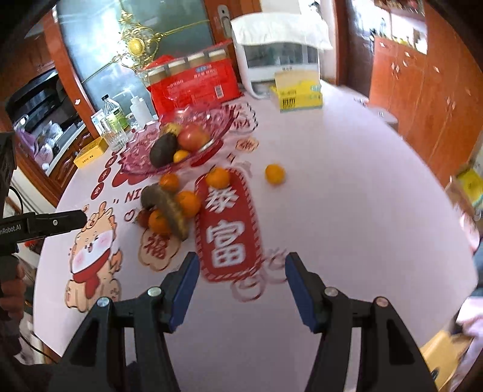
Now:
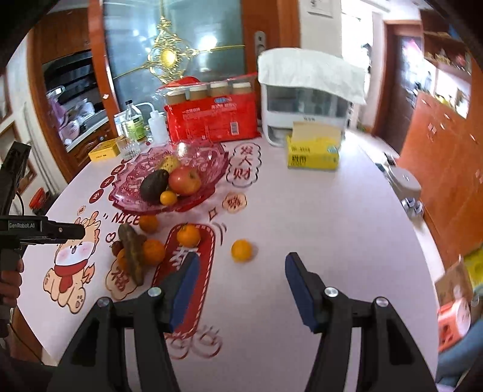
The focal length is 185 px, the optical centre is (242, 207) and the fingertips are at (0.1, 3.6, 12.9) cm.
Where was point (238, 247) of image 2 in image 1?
[271, 170]
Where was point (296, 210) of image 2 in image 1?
[303, 139]
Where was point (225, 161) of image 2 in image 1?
[230, 110]
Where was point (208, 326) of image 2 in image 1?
[274, 249]
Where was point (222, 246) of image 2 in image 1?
[253, 178]
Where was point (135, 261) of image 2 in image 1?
[175, 212]
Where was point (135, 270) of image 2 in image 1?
[178, 222]
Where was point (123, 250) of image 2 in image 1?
[156, 210]
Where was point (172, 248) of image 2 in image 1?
[204, 196]
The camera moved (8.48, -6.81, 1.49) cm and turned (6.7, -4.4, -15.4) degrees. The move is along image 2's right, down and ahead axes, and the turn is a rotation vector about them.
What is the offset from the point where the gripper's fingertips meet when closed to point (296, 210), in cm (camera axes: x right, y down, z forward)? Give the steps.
Match in image 1: (303, 139)
Lens distortion: too large to triangulate
Depth ≈ 35.2 cm
Right of the camera ≈ 10.6 cm
Down from the camera ≈ 0.6 cm
Offset = (right, down, depth) - fingertips = (10.6, 0.6, 35.2) - (0.1, 3.6, 12.9) = (10.5, -3.0, 22.3) cm
Between the fingers? no
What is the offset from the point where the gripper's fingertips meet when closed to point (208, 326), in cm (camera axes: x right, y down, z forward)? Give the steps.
Match in image 1: (274, 249)
Lens distortion: too large to triangulate
Depth ≈ 21.3 cm
Right of the camera ≈ -4.6 cm
Down from the camera ≈ 16.4 cm
Offset = (right, down, depth) - fingertips = (-4.6, 16.4, 21.3) - (0.1, 3.6, 12.9) = (-4.7, 12.8, 8.4) cm
Between the fingers? no
